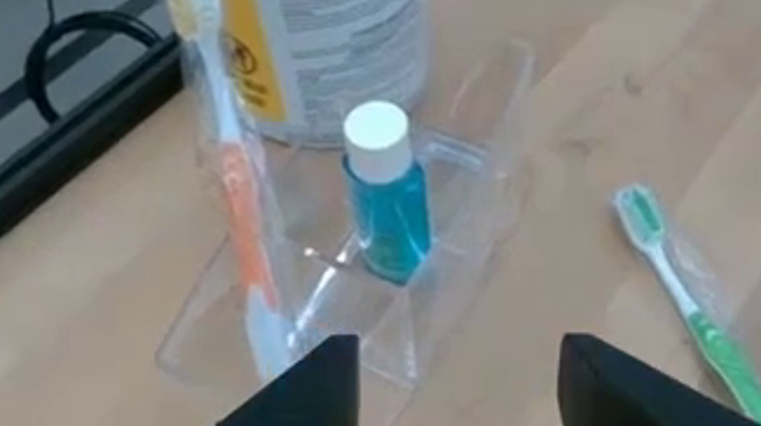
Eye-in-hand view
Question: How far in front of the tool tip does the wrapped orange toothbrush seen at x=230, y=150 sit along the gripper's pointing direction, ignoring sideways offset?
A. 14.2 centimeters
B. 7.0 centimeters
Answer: A.

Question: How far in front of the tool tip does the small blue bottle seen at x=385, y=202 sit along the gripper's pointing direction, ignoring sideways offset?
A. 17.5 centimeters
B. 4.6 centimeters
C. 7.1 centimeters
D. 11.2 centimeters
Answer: A.

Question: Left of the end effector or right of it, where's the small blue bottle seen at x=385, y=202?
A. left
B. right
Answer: A.

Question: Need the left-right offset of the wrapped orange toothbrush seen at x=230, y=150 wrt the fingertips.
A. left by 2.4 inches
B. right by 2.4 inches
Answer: A.

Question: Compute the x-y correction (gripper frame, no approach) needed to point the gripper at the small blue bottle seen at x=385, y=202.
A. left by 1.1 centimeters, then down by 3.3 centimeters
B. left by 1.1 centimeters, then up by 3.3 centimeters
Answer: A.

